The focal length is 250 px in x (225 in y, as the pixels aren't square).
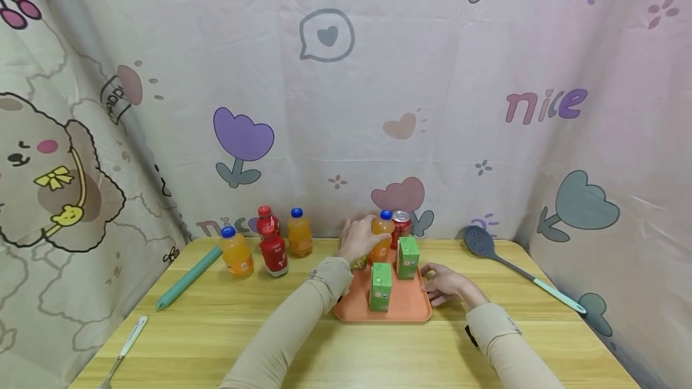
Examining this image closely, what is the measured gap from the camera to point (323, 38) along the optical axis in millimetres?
460

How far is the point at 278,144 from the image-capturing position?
0.597m

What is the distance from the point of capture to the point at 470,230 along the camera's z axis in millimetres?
759

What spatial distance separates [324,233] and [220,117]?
451 millimetres

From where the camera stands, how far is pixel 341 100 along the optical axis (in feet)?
1.769

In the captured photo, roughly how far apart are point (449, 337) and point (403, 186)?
1.293 feet

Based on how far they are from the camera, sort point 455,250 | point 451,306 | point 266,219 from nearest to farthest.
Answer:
point 451,306
point 266,219
point 455,250

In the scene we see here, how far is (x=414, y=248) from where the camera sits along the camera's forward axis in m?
0.605

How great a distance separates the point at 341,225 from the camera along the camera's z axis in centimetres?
76.6

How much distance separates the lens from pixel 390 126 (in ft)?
1.926

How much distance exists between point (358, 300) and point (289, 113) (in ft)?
1.635

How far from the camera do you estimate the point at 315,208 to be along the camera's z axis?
71.3cm

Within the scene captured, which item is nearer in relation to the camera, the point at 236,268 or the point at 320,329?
the point at 320,329

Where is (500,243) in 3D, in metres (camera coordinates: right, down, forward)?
(0.443, 0.168, 0.752)

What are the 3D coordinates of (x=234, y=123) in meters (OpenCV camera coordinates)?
(-0.270, -0.178, 0.572)

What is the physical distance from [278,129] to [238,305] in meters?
0.458

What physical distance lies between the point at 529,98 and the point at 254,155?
63.9cm

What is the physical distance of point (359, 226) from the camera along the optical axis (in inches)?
22.60

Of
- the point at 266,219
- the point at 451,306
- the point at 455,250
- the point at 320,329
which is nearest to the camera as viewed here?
the point at 320,329

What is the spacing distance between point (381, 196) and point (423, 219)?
0.530ft

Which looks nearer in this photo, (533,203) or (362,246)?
(362,246)

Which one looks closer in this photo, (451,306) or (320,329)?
(320,329)

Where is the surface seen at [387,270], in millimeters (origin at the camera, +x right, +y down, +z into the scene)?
(74, 185, 536)
